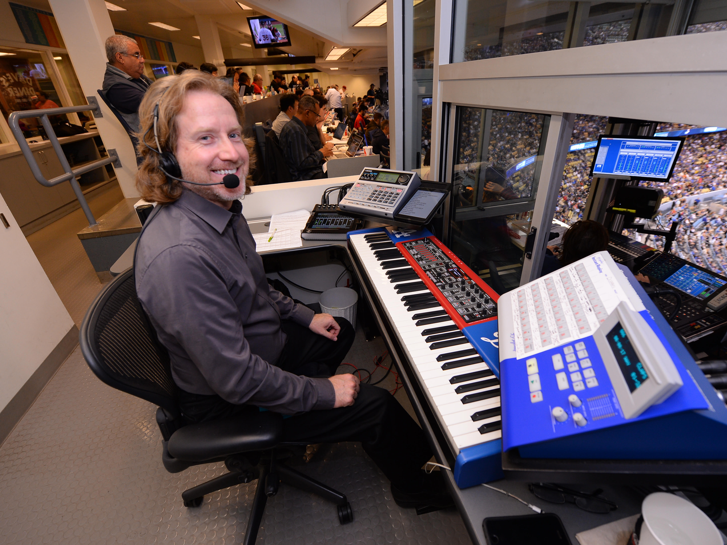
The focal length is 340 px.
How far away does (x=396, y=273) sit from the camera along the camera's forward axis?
1.46 meters

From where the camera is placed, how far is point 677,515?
1.89ft

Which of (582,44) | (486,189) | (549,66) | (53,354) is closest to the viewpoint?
(549,66)

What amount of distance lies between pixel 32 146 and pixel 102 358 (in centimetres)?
588

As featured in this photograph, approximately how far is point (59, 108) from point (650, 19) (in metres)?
4.10

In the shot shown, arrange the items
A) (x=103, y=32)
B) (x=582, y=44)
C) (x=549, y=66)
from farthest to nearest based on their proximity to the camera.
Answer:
1. (x=103, y=32)
2. (x=582, y=44)
3. (x=549, y=66)

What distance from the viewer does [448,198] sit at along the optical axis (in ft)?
5.80

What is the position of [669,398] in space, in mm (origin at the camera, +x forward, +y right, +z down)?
(520, 479, 197)

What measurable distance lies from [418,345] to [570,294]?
457 millimetres

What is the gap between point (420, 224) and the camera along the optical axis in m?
1.61

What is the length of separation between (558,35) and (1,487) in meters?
3.23

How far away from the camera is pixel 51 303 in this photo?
7.44 ft

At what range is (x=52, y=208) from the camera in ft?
15.8

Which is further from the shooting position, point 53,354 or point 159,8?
point 159,8

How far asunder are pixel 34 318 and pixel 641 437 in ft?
9.50

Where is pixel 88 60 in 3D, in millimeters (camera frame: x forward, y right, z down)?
(3632, -2838, -2191)

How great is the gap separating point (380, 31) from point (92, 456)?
5412 millimetres

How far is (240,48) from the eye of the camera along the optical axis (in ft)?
49.5

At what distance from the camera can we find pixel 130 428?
1896mm

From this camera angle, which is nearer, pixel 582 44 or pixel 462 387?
pixel 462 387

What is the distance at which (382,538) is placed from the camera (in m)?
1.37

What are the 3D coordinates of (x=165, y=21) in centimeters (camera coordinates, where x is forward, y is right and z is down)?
(894, -507, -642)

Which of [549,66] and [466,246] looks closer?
[549,66]
